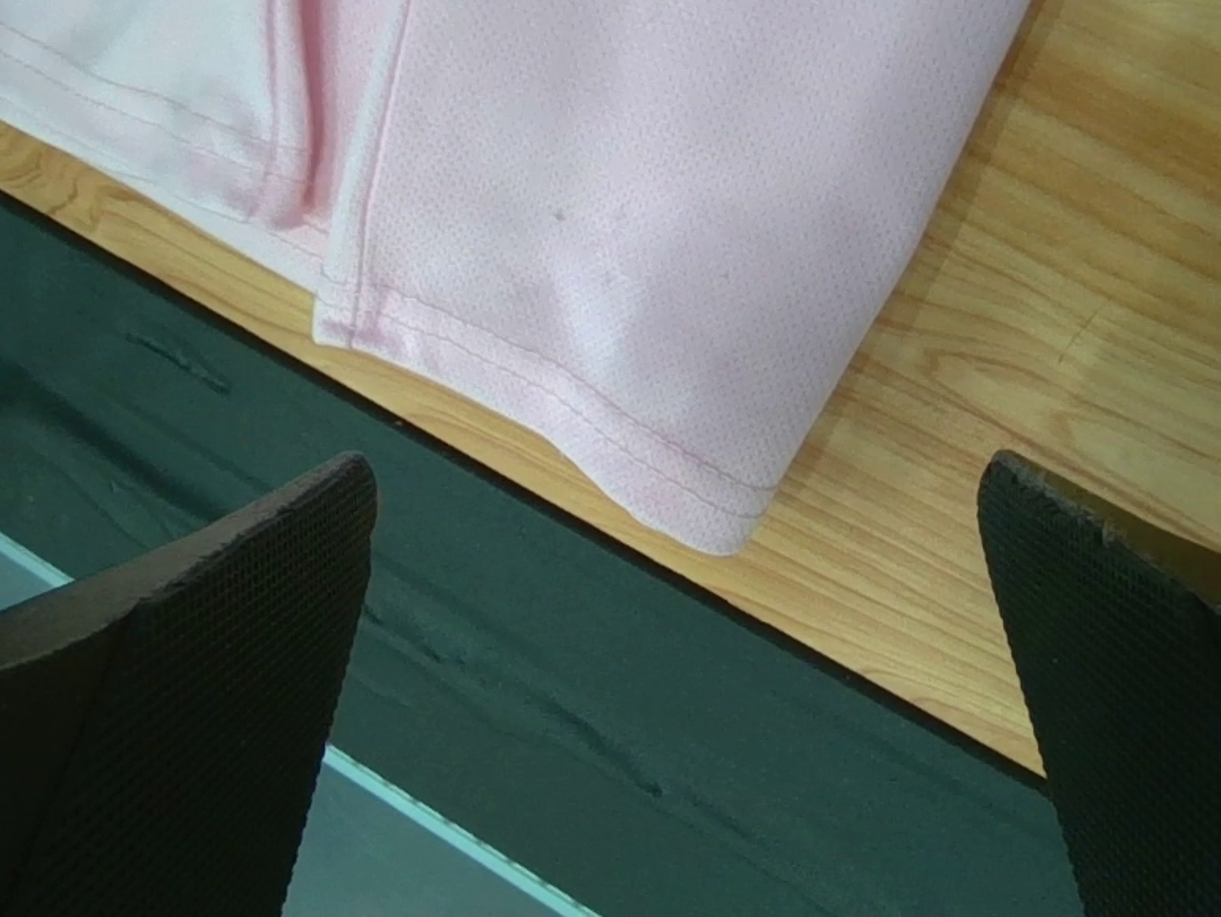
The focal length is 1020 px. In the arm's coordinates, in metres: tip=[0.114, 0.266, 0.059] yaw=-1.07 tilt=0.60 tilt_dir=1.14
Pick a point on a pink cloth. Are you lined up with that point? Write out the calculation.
Pink cloth: at (535, 43)
Where the gripper would land if it went straight down: (782, 340)
Offset right in the picture ~ -0.048 m
Offset up in the picture ~ 0.051 m
Picture right, in the arm's axes = (cos(yaw), sin(yaw)) = (cos(-1.07), sin(-1.07)) = (0.480, -0.877)
Picture up, in the arm's axes = (-sin(yaw), cos(yaw)) = (0.877, 0.480)
Move = offset right * picture right + offset up * picture up = -0.048 * (0.480, -0.877) + 0.051 * (0.877, 0.480) = (0.022, 0.067) m
Goal = tip + move = (0.114, 0.266) + (0.022, 0.067) = (0.136, 0.333) m
Distance to move = sqrt(0.022**2 + 0.067**2) = 0.071 m
Lined up (within 0.02 m)? 0.071 >= 0.02, so no
